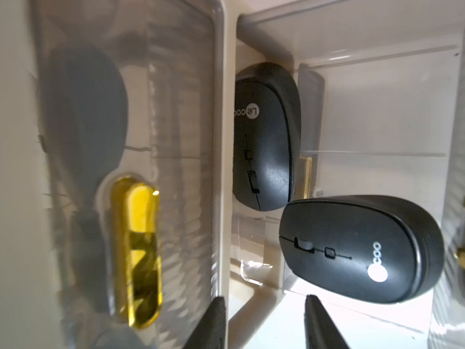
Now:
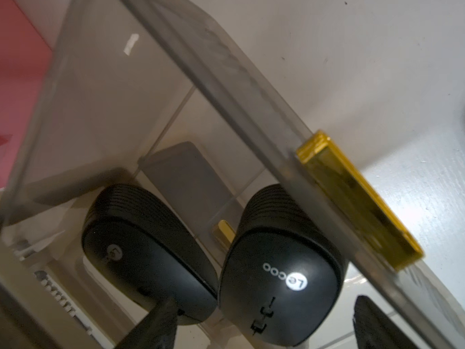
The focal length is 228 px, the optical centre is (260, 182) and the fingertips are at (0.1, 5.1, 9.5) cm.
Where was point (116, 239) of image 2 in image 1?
[262, 104]
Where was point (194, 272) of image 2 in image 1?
[291, 178]
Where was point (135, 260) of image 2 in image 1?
[261, 128]
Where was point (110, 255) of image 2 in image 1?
[247, 111]
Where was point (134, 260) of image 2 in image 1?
[260, 128]
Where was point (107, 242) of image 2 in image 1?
[253, 99]
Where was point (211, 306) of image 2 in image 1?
[278, 206]
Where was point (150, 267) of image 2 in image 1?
[265, 143]
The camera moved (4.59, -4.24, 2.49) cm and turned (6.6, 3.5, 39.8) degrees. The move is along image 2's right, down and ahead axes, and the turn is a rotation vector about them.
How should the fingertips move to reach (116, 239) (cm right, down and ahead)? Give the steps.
In image 1: (262, 104)
Lens distortion: small
Without the rotation = (262, 104) rotated by (-6.6, -3.5, -39.8) degrees = (209, 151)
Shift in x = 209 - 116 = 93 px
Pixels from centre = 209 - 260 = -51 px
Depth = (focal length * move right - pixels from centre * move ahead) / shift = (228 * 4.59 - (-51) * 2.49) / 93 = (1046.52 - (-126.99)) / 93 = 1173.51 / 93 = 12.6 cm
Right of the camera: about -8.0 cm
Down from the camera: about 3.0 cm
From the fingertips = (right, down, depth) - fingertips = (-8.0, 3.0, 12.6) - (0.1, 5.1, 9.5) = (-8.1, -2.1, 3.1) cm
Would the fingertips close on that exact spot? no
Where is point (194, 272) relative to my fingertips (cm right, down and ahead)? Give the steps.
In image 1: (291, 178)
Lens distortion: small, but non-square pixels can throw off triangulation
Depth by eye: about 13.1 cm
Right of the camera: about -3.8 cm
Down from the camera: about 4.8 cm
From the fingertips = (right, down, depth) - fingertips = (-3.8, 4.8, 13.1) - (0.1, 5.1, 9.5) = (-3.9, -0.3, 3.6) cm
Would the fingertips close on that exact spot? no
